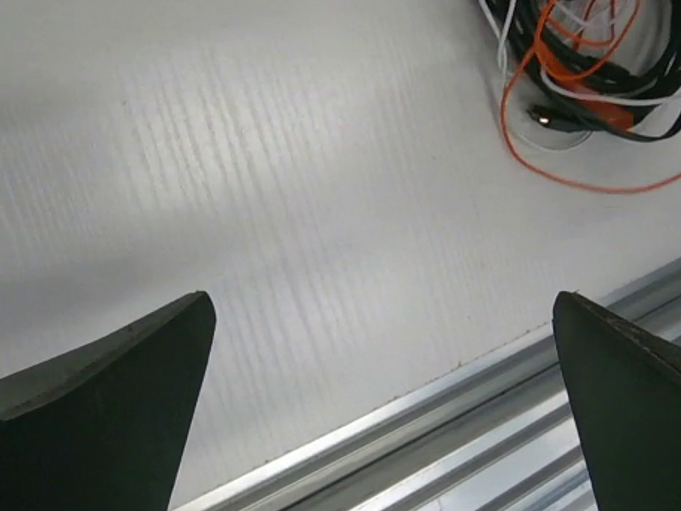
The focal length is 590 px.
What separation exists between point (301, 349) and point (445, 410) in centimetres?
8.9

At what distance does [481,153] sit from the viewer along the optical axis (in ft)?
0.908

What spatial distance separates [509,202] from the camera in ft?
0.942

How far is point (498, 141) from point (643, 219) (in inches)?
4.51

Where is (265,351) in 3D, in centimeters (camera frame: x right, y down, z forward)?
(-3.3, 4.0, 24.6)

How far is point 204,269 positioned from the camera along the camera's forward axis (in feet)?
0.760

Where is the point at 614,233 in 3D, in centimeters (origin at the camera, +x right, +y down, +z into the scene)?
(15.3, -1.2, 32.0)

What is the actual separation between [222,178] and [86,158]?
0.156 feet

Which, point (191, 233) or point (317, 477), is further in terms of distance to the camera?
point (317, 477)

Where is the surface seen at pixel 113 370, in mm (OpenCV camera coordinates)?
(-39, 19, 101)

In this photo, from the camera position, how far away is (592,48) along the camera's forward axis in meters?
0.289

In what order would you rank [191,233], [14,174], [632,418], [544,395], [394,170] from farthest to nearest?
[544,395]
[394,170]
[191,233]
[14,174]
[632,418]

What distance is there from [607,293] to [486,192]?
106mm

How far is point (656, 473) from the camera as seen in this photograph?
0.091 meters

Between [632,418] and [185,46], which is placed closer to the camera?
[632,418]

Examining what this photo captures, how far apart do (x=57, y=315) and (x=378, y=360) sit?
0.133 m

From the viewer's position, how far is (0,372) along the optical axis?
0.683ft

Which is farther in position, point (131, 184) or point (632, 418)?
point (131, 184)

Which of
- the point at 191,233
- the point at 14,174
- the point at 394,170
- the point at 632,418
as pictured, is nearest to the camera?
the point at 632,418

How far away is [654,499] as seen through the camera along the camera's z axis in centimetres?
9.2

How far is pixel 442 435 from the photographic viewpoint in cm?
29.4

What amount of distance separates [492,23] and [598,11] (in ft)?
0.244

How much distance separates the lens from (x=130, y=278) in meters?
0.221
